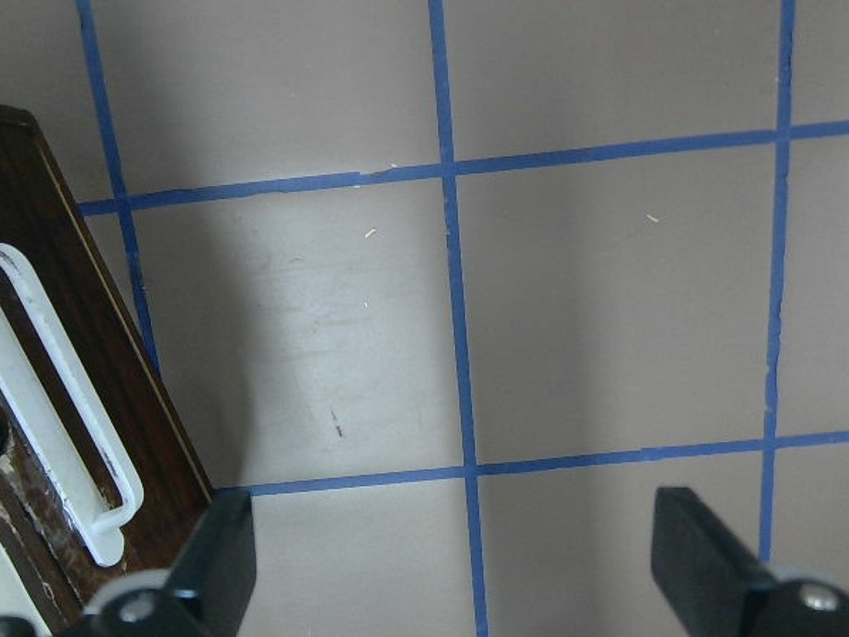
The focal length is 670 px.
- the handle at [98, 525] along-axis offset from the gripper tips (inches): 7
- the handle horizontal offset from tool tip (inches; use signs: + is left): 7
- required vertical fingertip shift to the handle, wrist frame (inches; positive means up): -4
